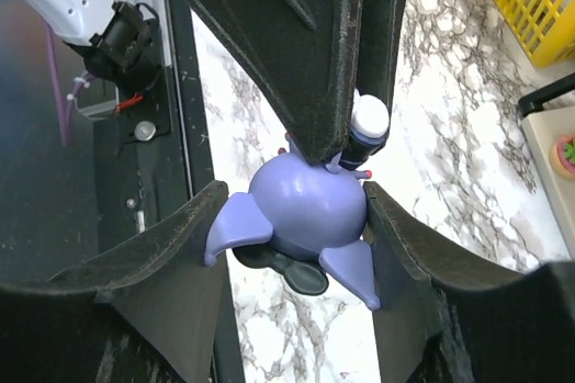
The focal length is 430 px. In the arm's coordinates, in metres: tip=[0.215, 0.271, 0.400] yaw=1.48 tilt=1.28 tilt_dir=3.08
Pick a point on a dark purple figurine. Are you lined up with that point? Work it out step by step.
Dark purple figurine: at (302, 207)
Spot straight below the gripper: (295, 189)
Error right in the picture: about 0.006 m
Error up in the picture: about -0.013 m
Picture right, in the arm's axes = (cos(yaw), sin(yaw)) = (cos(1.48), sin(1.48)) = (0.091, 0.996)
Picture up, in the arm's axes = (-sin(yaw), cos(yaw)) = (-0.996, 0.091)
Move = error right * picture right + error up * picture up = 0.006 * (0.091, 0.996) + (-0.013) * (-0.996, 0.091) = (0.013, 0.005) m
Goal = tip + move = (0.215, 0.271) + (0.013, 0.005) = (0.228, 0.276) m
Distance to move = sqrt(0.013^2 + 0.005^2) = 0.014 m
Lined up (within 0.02 m)? 0.014 < 0.02, so yes
